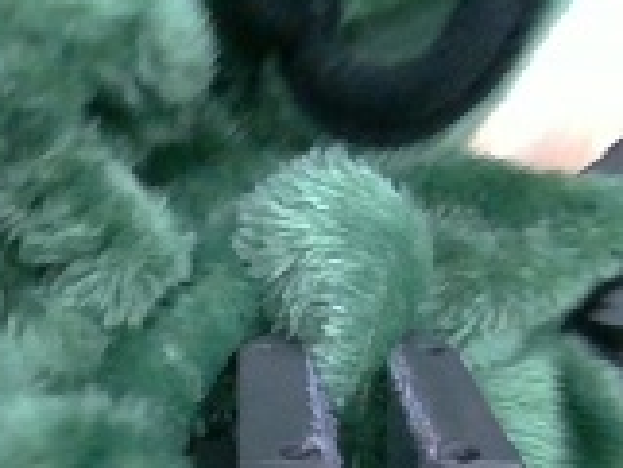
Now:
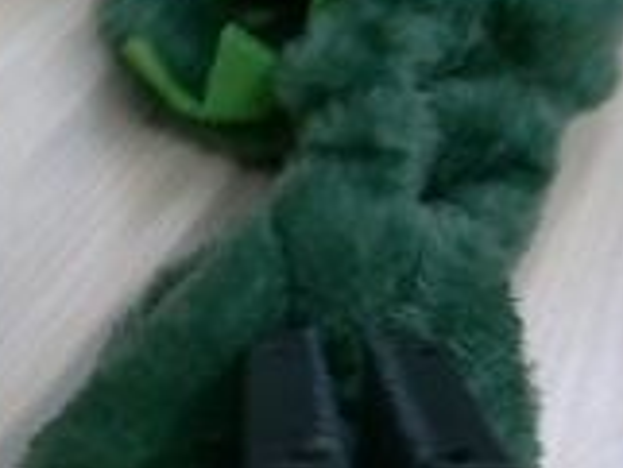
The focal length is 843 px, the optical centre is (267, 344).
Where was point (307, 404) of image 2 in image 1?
on the gripper
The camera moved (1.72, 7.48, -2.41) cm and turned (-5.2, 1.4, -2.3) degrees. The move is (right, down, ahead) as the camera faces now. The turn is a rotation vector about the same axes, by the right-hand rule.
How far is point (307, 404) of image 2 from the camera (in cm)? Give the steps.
Same point in image 1: it moves with the camera, so can't triangulate
Depth ~ 8.4 cm
